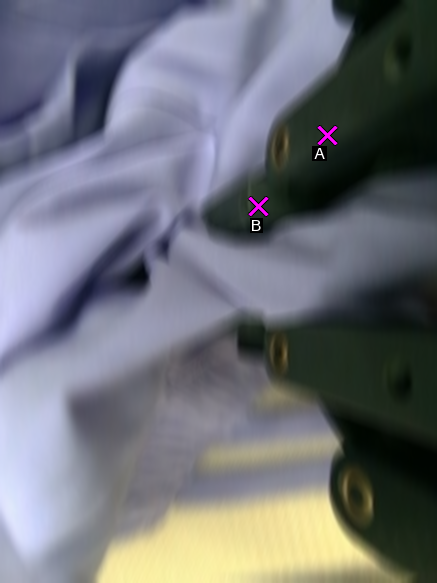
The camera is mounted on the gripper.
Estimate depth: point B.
7.5 cm
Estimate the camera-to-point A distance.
5.9 cm
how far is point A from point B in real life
2.0 cm
